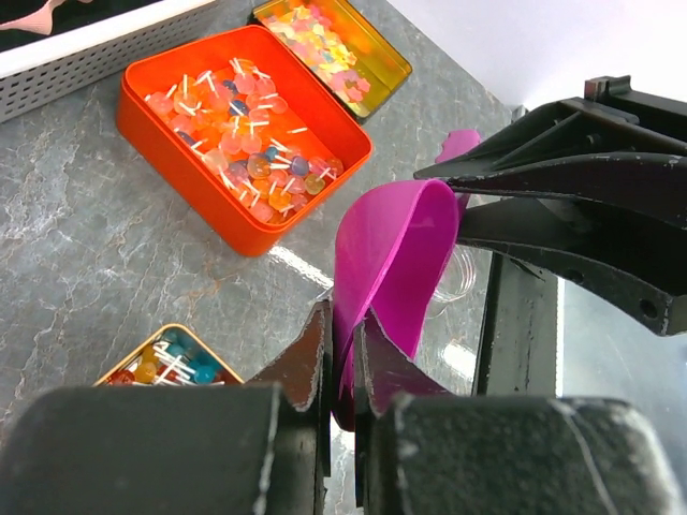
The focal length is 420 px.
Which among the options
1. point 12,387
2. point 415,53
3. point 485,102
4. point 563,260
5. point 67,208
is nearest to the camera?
point 563,260

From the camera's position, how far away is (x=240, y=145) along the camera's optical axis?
1.394 feet

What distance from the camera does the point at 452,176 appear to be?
20.0 centimetres

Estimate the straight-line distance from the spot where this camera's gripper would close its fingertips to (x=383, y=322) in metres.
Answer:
0.032

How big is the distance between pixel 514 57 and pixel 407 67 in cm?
31.3

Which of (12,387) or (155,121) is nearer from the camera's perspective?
(12,387)

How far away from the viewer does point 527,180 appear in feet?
0.584

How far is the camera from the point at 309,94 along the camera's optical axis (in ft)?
1.528

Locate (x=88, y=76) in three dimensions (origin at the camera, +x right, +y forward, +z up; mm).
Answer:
(-219, 349, 153)

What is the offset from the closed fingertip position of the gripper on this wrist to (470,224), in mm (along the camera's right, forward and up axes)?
(64, 69, 36)

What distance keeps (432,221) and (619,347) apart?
631 mm

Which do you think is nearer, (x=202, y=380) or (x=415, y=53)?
(x=202, y=380)

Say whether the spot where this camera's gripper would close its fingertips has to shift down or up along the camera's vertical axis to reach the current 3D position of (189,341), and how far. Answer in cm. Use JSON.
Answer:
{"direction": "down", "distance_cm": 4.0}

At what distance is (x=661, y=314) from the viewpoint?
156 mm

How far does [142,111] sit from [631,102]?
1.088 feet

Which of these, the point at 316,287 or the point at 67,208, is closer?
the point at 67,208

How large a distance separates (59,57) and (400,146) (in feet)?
1.335

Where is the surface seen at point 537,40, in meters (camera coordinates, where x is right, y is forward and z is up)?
(0.329, 0.732, 0.385)

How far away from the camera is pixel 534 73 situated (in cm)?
77.8

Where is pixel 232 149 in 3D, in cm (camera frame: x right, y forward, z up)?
(-11.7, 41.8, 10.9)

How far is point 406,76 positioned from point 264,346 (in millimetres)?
414

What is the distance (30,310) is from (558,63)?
855 mm

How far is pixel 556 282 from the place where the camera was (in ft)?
2.109

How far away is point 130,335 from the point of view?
0.314 meters

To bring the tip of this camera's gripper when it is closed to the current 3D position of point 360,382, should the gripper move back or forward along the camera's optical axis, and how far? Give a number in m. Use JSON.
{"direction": "back", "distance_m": 0.069}

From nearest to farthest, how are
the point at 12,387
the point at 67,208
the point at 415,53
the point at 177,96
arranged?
the point at 12,387 → the point at 67,208 → the point at 177,96 → the point at 415,53

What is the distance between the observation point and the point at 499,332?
53.1cm
